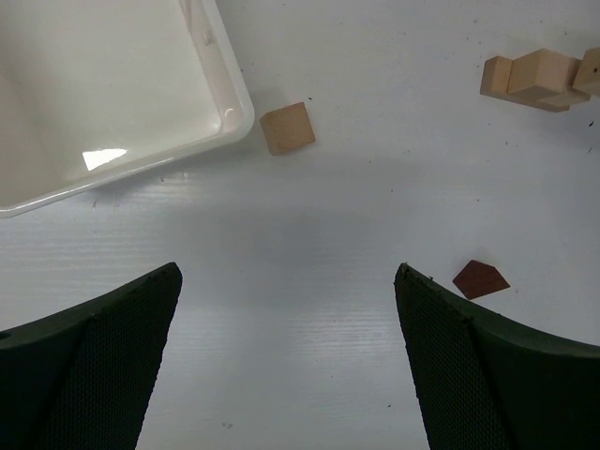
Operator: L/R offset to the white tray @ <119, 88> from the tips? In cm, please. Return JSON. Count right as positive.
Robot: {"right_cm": -12.3}
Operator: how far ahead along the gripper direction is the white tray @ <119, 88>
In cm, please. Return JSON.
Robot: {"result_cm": 15.8}
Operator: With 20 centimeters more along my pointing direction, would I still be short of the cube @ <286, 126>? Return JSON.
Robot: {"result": false}
